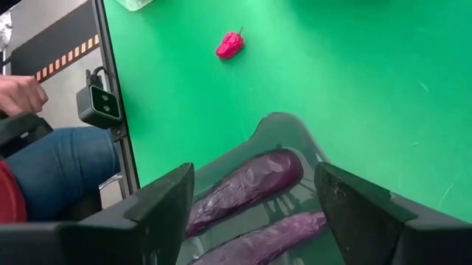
How far ahead, along the approach direction, is the smoky dark bin located at (287, 132) from the gripper fingers?
a: 20.6 cm
b: 2.5 cm
c: 10.2 cm
d: 5.0 cm
-> c: 10.2 cm
Identify whether the smoky dark bin located at (287, 132) is left or right of the gripper in the image.
a: right
b: left
-> a: right
